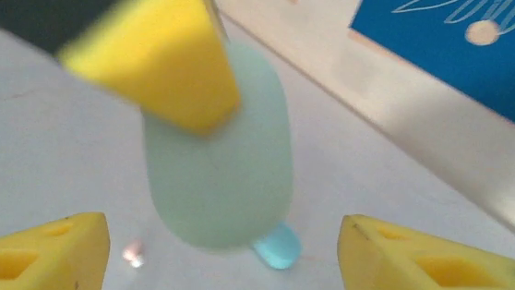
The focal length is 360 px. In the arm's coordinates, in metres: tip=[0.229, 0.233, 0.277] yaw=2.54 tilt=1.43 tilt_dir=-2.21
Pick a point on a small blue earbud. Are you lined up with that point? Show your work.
Small blue earbud: at (278, 248)
Spot straight below the gripper: (224, 231)
Offset right in the image ≈ 0.117 m
Offset up in the image ≈ 0.163 m (as if seen from straight overhead; perspective puts the point's pixel below the landing spot)
Image right, in the arm's axes = (cos(yaw), sin(yaw)) = (cos(2.54), sin(2.54)) = (-0.824, 0.566)
Image up, in the arm's axes = (-sin(yaw), cos(yaw)) = (-0.566, -0.824)
Move = offset right × image right + offset up × image up = 0.117 × (-0.824, 0.566) + 0.163 × (-0.566, -0.824) = (-0.189, -0.068) m
New position = tip + move = (0.229, 0.233) + (-0.189, -0.068) = (0.040, 0.165) m
Length of the move = √((-0.189)² + (-0.068)²) = 0.201 m
Lined up (within 0.02 m)? 0.201 ≥ 0.02, so no
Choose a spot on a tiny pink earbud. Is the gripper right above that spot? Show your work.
Tiny pink earbud: at (133, 254)
Spot straight below the gripper: (224, 231)
Offset right in the image ≈ -0.028 m
Offset up in the image ≈ 0.146 m (as if seen from straight overhead; perspective puts the point's pixel below the landing spot)
Image right, in the arm's axes = (cos(yaw), sin(yaw)) = (cos(2.54), sin(2.54)) = (-0.824, 0.566)
Image up, in the arm's axes = (-sin(yaw), cos(yaw)) = (-0.566, -0.824)
Move = offset right × image right + offset up × image up = -0.028 × (-0.824, 0.566) + 0.146 × (-0.566, -0.824) = (-0.060, -0.136) m
New position = tip + move = (0.229, 0.233) + (-0.060, -0.136) = (0.169, 0.097) m
Length of the move = √((-0.060)² + (-0.136)²) = 0.149 m
Lined up (within 0.02 m)? 0.149 ≥ 0.02, so no
